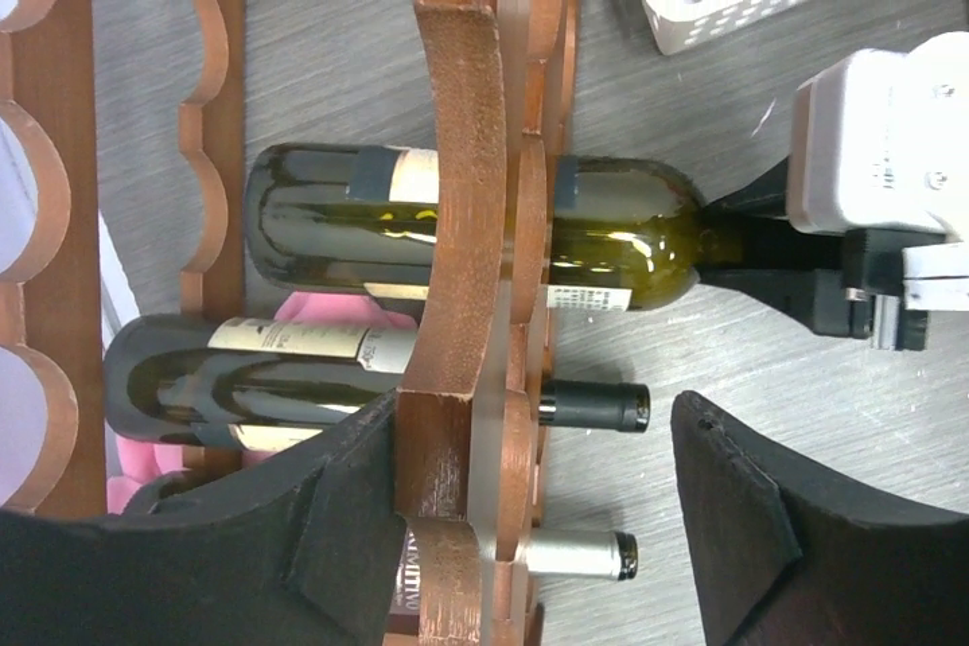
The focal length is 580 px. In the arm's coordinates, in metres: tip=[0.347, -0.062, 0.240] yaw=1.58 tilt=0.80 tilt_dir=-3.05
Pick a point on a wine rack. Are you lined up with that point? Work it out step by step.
Wine rack: pixel (501, 43)
Spot straight below the gripper: (576, 326)
Gap right in the image ≈ -0.005 m
Gap up in the image ≈ 0.075 m
Image right, in the arm's axes = (cos(yaw), sin(yaw)) = (cos(1.58), sin(1.58)) = (-0.009, 1.000)
Image up, in the arm's axes = (-sin(yaw), cos(yaw)) = (-1.000, -0.009)
Move = gap right × image right + gap up × image up = -0.005 × (-0.009, 1.000) + 0.075 × (-1.000, -0.009) = (-0.075, -0.006) m
Target = tip + move = (0.347, -0.062) + (-0.075, -0.006) = (0.272, -0.068) m
Distance to move = √((-0.075)² + (-0.006)²) = 0.075 m
Lined up (within 0.02 m)? 0.075 ≥ 0.02, so no
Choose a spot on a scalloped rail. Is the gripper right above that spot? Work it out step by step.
Scalloped rail: pixel (37, 43)
Spot straight below the gripper: (576, 326)
Gap right in the image ≈ -0.217 m
Gap up in the image ≈ 0.125 m
Image right, in the arm's axes = (cos(yaw), sin(yaw)) = (cos(1.58), sin(1.58)) = (-0.009, 1.000)
Image up, in the arm's axes = (-sin(yaw), cos(yaw)) = (-1.000, -0.009)
Move = gap right × image right + gap up × image up = -0.217 × (-0.009, 1.000) + 0.125 × (-1.000, -0.009) = (-0.123, -0.218) m
Target = tip + move = (0.347, -0.062) + (-0.123, -0.218) = (0.224, -0.280) m
Distance to move = √((-0.123)² + (-0.218)²) = 0.250 m
Lined up (within 0.02 m)? 0.250 ≥ 0.02, so no
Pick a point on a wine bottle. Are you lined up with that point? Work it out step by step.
Wine bottle: pixel (342, 201)
Spot straight below the gripper: (576, 326)
Gap right in the image ≈ -0.099 m
Gap up in the image ≈ 0.064 m
Image right, in the arm's axes = (cos(yaw), sin(yaw)) = (cos(1.58), sin(1.58)) = (-0.009, 1.000)
Image up, in the arm's axes = (-sin(yaw), cos(yaw)) = (-1.000, -0.009)
Move = gap right × image right + gap up × image up = -0.099 × (-0.009, 1.000) + 0.064 × (-1.000, -0.009) = (-0.063, -0.100) m
Target = tip + move = (0.347, -0.062) + (-0.063, -0.100) = (0.284, -0.162) m
Distance to move = √((-0.063)² + (-0.100)²) = 0.118 m
Lined up (within 0.02 m)? 0.118 ≥ 0.02, so no
